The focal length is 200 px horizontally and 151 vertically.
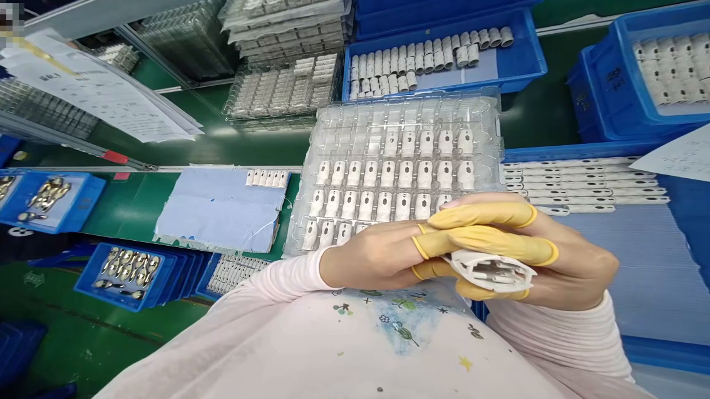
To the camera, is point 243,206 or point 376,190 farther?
point 243,206

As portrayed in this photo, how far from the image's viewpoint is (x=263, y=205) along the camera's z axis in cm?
62.9

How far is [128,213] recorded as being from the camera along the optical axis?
0.731 m

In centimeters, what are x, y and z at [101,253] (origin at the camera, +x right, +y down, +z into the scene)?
(-175.7, 49.0, 104.2)

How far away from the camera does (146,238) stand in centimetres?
69.8

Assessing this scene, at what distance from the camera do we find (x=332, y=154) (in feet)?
1.478

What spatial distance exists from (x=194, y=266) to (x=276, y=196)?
1154 mm

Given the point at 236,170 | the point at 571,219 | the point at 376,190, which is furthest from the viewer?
the point at 236,170

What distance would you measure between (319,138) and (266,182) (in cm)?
30.7

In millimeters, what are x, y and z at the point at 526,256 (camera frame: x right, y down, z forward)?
(88, 40, 120)

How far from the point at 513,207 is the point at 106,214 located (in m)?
1.418

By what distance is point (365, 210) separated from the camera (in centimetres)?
40.0

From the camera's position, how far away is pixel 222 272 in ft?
3.530

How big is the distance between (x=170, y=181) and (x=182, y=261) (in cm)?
74.4

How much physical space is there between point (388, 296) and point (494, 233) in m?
0.186

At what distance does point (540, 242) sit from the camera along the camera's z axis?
0.405 feet

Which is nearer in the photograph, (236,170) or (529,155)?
(529,155)

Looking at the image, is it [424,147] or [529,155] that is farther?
[529,155]

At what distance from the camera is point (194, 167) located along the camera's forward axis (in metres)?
0.720

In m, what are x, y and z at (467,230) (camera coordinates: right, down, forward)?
(0.059, 0.023, 0.119)

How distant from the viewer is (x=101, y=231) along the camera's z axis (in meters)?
0.719

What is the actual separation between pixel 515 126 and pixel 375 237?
89.2cm

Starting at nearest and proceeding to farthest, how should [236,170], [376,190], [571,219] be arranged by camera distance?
[376,190] → [571,219] → [236,170]
